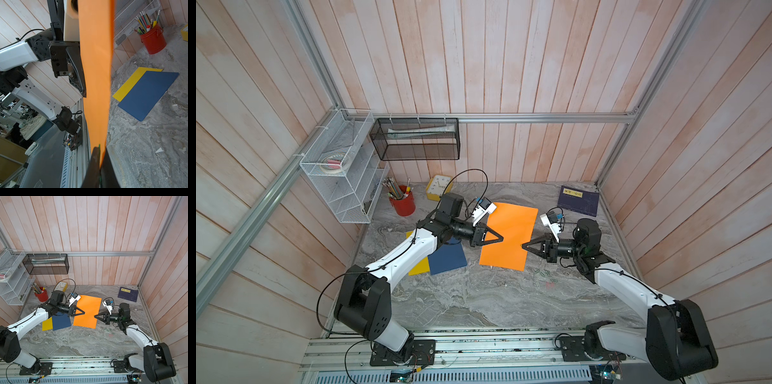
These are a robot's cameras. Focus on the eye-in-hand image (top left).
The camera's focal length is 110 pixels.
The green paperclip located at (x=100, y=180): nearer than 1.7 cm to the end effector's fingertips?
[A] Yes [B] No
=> [B] No
